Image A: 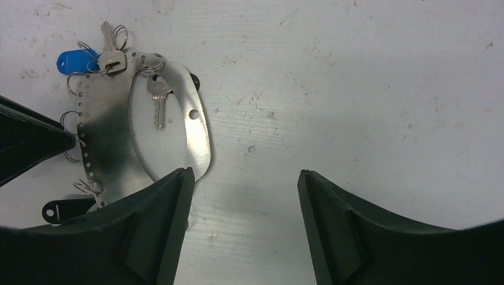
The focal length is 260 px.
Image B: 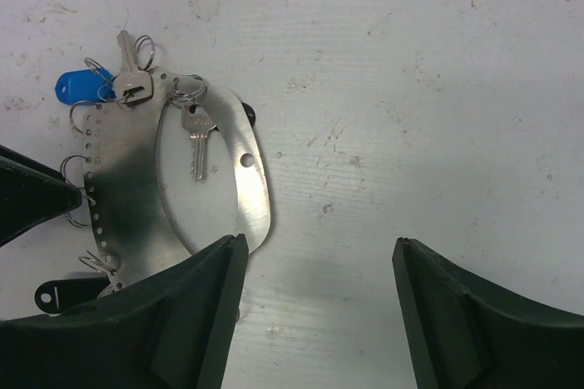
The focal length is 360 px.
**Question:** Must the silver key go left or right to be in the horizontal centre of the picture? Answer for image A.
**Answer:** right

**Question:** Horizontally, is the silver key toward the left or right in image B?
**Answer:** left

